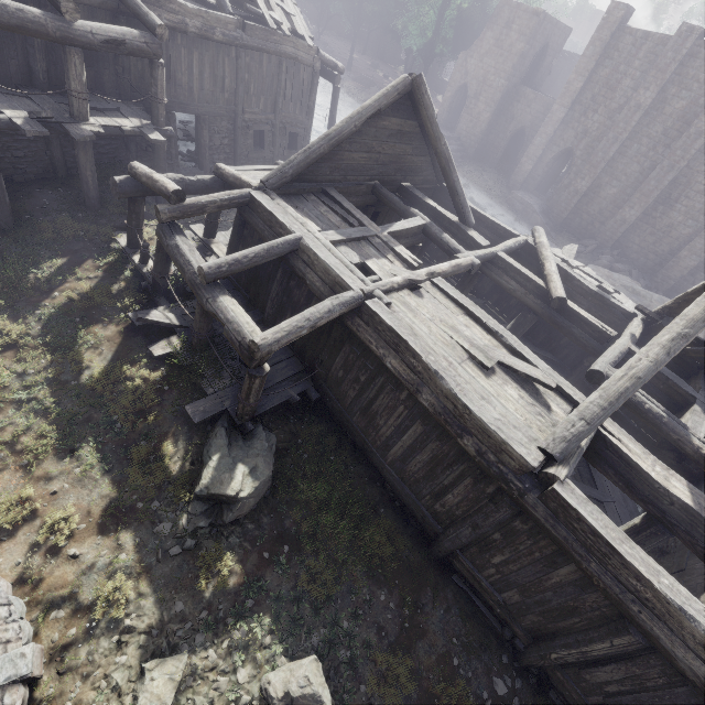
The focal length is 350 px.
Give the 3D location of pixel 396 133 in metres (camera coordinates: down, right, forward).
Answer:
(-7.01, 1.39, 11.30)

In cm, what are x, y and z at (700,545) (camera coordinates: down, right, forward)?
(354, 636, 645)

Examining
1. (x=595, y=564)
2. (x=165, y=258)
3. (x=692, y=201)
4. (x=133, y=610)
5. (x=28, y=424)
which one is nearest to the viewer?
(x=595, y=564)

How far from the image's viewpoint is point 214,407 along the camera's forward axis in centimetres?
816

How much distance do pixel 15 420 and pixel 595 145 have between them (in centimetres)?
3647

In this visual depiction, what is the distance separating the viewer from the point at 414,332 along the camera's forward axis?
7191 millimetres

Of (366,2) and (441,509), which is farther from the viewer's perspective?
(366,2)

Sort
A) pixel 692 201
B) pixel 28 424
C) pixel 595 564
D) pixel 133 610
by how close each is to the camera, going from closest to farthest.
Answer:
1. pixel 595 564
2. pixel 133 610
3. pixel 28 424
4. pixel 692 201

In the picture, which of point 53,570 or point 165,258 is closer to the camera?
point 53,570

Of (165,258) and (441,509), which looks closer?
(441,509)

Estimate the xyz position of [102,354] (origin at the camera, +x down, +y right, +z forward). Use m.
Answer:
(0.04, -6.06, 8.55)

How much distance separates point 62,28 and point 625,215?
3284 cm

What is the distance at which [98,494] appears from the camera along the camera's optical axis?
264 inches

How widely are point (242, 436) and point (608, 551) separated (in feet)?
23.0

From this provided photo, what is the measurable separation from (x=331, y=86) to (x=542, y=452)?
149 feet

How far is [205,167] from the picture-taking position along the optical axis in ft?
52.9

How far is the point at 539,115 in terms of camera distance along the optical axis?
98.5ft

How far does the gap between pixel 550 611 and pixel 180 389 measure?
28.6 ft

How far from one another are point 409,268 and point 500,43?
3325 cm

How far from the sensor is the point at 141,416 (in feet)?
25.9

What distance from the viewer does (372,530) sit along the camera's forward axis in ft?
25.1

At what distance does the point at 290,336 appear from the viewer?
6.60 meters

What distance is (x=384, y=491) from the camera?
8523 mm
